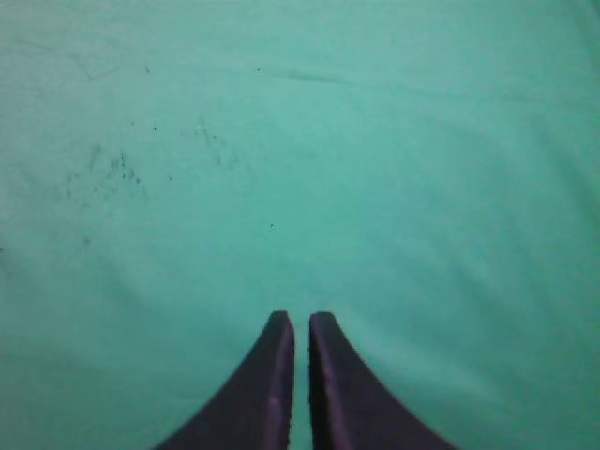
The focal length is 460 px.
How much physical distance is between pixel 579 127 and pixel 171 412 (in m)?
0.345

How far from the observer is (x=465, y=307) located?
291 mm

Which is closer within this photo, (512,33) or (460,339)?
(460,339)

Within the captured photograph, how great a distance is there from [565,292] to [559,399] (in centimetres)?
6.7

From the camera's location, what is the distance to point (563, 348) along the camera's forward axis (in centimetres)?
28.3

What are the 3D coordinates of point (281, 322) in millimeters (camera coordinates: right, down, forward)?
(-5, 26, 106)

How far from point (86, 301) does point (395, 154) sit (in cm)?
22.8

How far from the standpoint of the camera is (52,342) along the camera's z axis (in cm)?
27.4

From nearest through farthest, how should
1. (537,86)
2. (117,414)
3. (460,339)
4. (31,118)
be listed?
(117,414) → (460,339) → (31,118) → (537,86)

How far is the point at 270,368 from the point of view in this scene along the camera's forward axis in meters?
0.086

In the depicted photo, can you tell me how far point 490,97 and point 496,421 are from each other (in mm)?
230

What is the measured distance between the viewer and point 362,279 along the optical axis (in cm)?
29.6

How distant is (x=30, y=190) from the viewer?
313 millimetres

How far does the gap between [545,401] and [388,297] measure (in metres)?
0.105

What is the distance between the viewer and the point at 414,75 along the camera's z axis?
365mm

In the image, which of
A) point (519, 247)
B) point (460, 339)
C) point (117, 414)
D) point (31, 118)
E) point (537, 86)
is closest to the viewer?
point (117, 414)

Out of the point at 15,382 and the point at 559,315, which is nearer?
the point at 15,382

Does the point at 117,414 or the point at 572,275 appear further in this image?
the point at 572,275

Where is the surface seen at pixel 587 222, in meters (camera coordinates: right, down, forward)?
(0.195, 0.010, 0.317)

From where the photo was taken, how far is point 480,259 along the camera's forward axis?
0.304m

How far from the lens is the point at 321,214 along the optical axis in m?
0.314

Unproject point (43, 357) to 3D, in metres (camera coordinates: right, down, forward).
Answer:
(-0.151, 0.087, 0.271)

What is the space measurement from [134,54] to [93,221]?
0.465 ft
